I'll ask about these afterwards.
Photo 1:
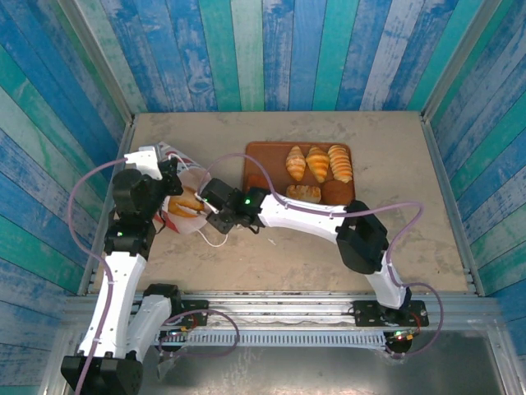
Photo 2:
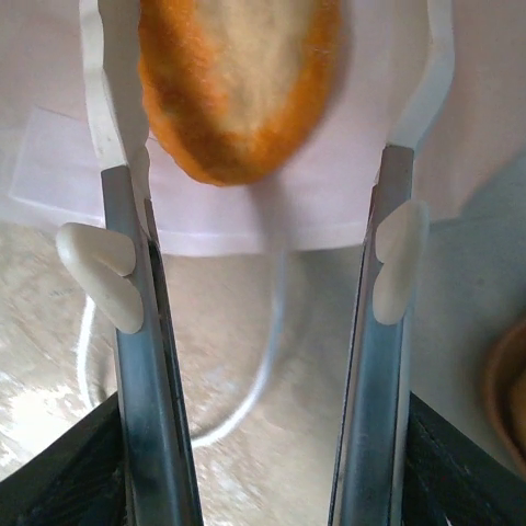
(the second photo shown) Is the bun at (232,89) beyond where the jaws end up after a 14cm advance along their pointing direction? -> No
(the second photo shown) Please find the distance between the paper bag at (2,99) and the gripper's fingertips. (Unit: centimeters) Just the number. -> 20.1
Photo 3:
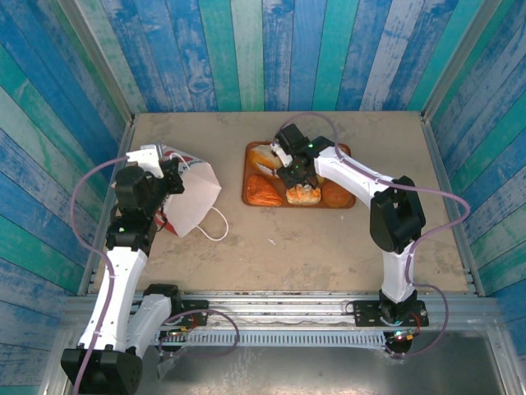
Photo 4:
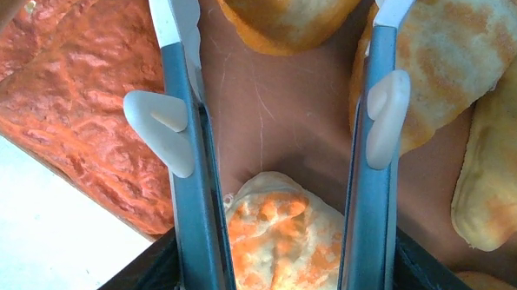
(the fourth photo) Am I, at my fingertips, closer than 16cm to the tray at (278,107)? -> Yes
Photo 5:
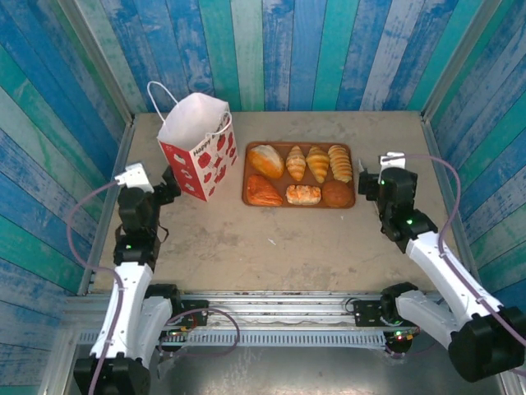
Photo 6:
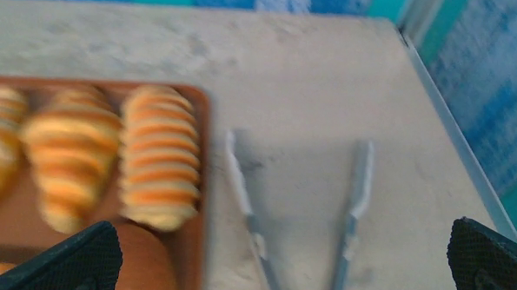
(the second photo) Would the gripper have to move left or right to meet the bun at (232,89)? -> left
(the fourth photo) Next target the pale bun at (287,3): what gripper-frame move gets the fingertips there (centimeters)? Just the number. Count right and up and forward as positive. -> (0.1, 5.2, 7.8)
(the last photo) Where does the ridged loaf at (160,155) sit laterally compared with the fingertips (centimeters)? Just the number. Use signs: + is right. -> -10.5
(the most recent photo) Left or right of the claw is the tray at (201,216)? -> left
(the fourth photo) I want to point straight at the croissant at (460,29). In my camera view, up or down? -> up
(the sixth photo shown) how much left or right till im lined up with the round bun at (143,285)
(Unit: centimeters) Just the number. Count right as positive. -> -9.3
